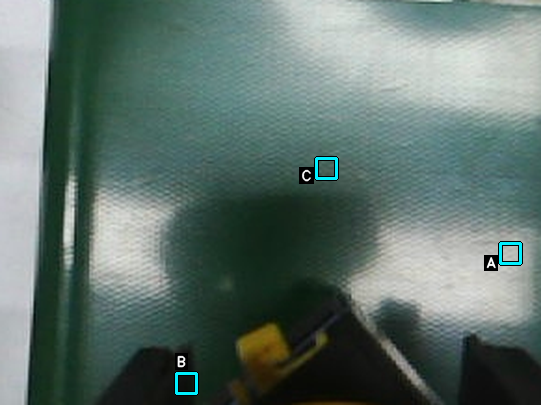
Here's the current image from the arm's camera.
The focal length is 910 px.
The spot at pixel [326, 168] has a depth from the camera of 17.1 centimetres.
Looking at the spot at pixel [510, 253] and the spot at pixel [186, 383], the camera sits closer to the spot at pixel [186, 383].
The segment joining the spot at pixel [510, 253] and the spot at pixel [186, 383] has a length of 7.3 centimetres.
